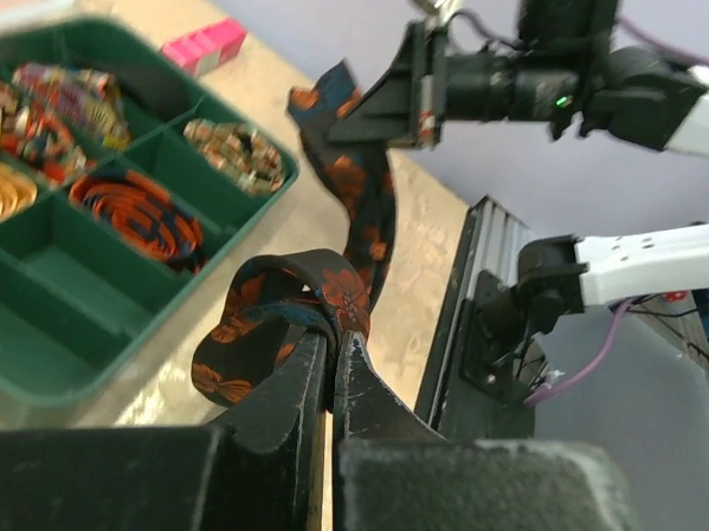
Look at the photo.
> Pixel 511,160 is how far from the camera?
a) 49.2 cm
b) 21.0 cm
c) 75.4 cm
d) 32.2 cm
c
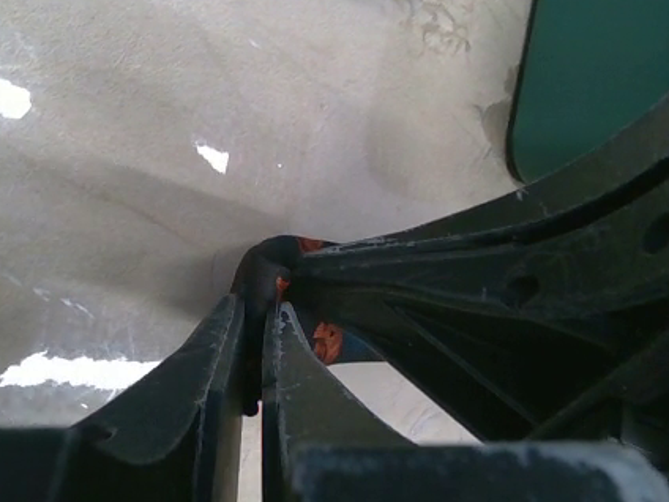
> Pixel 254,202 is how far from the camera?
a) 4.3 cm
b) 7.3 cm
c) 21.1 cm
d) 12.4 cm
c
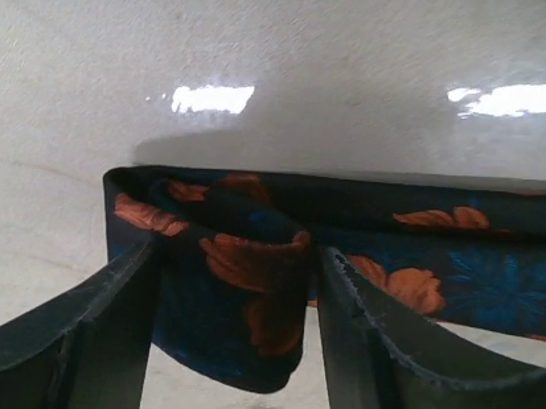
> Pixel 354,137 is how far from the camera?
a) 16.0 cm
b) 30.0 cm
a
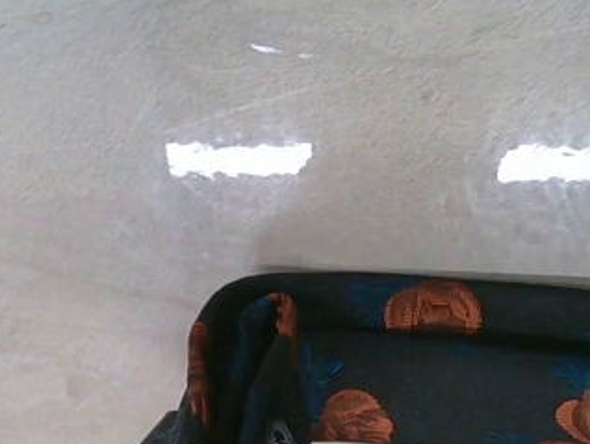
> Pixel 496,320 is how far from the camera?
a) 17.2 cm
b) 9.7 cm
a
